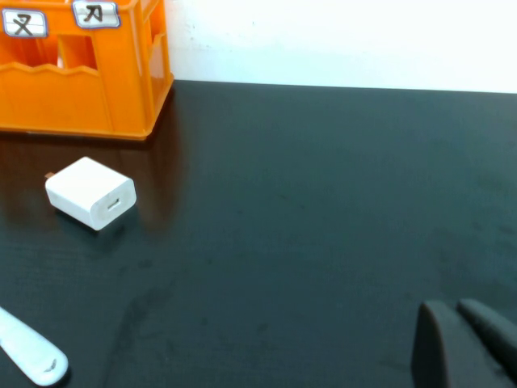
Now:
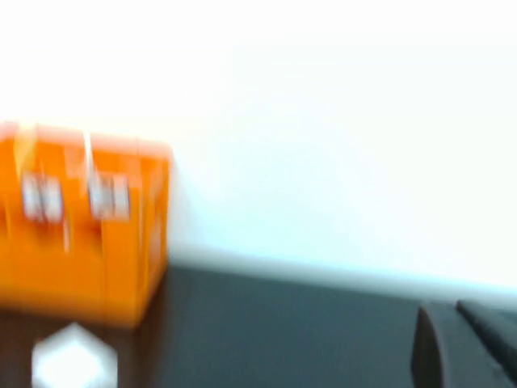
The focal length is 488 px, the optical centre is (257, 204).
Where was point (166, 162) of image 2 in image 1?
out of view
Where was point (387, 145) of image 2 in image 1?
out of view
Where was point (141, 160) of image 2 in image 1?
out of view
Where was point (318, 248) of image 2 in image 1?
[337, 59]
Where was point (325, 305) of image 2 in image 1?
[346, 121]
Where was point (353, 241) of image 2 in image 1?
[376, 46]
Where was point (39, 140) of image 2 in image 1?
out of view
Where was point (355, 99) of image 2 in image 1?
out of view
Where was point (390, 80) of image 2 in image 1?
out of view
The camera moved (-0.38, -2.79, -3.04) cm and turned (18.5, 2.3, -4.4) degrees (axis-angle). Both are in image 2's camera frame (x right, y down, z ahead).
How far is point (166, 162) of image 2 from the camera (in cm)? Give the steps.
In image 1: out of view, so can't triangulate
Depth ≈ 54.1 cm
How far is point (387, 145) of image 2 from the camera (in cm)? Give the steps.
In image 1: out of view, so can't triangulate
Depth ≈ 55.3 cm
